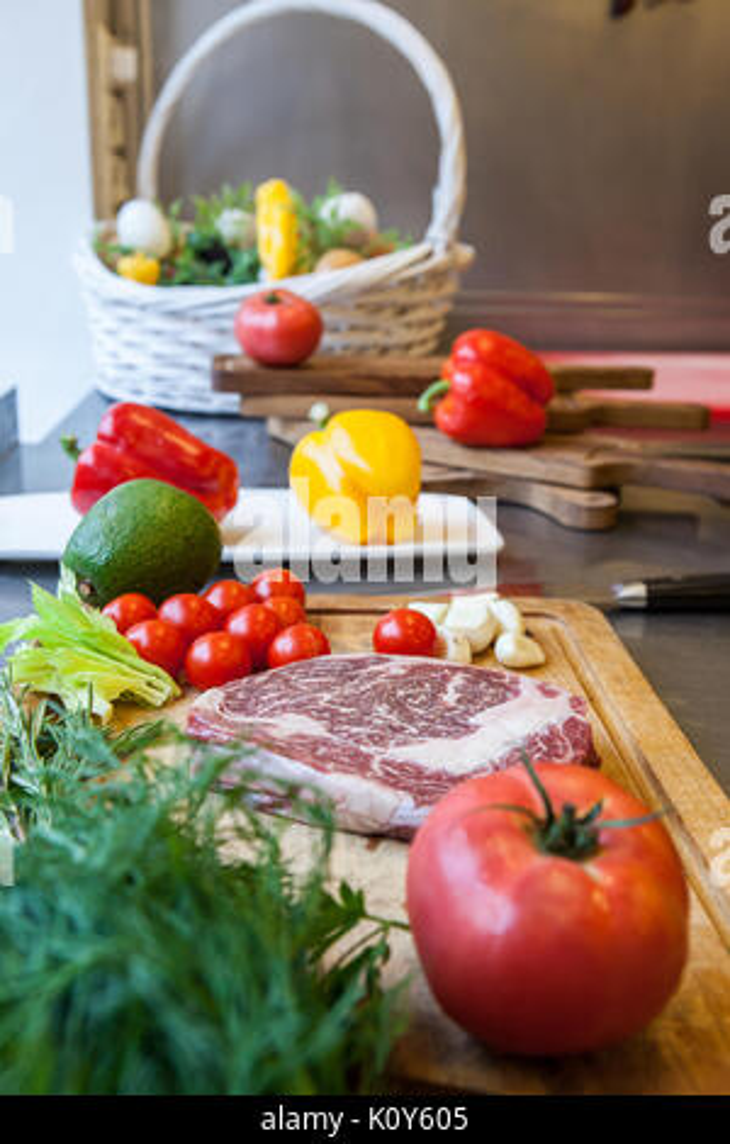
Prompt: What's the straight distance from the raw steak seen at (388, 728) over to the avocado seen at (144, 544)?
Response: 8.5 in

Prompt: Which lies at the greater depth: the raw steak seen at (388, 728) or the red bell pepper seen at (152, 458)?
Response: the red bell pepper

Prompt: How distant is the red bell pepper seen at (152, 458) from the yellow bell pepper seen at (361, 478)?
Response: 5.1 in

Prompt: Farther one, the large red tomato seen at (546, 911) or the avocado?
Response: the avocado

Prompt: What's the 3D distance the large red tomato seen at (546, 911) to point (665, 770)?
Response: 8.2 in

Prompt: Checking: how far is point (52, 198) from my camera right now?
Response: 66.2 in

